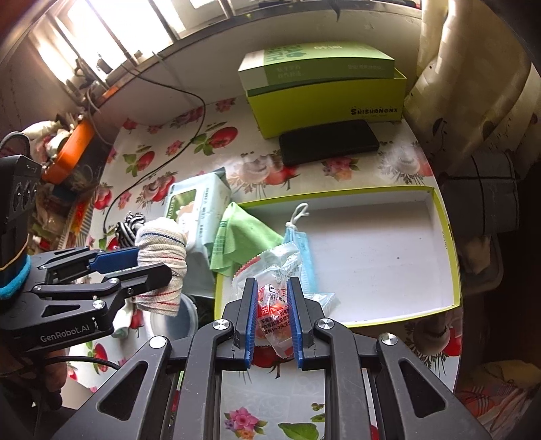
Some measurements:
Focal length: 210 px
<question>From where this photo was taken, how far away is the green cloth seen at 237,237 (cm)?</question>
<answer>About 24.6 cm.</answer>
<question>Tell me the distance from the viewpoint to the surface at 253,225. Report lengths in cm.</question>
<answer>About 25.8 cm.</answer>
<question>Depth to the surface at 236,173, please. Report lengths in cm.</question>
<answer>The depth is 34.7 cm.</answer>
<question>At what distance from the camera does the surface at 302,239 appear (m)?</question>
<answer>0.241 m from the camera.</answer>
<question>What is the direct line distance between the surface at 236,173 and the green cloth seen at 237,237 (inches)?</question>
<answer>That's roughly 5.9 in.</answer>
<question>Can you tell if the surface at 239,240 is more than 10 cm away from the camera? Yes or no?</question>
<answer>Yes</answer>
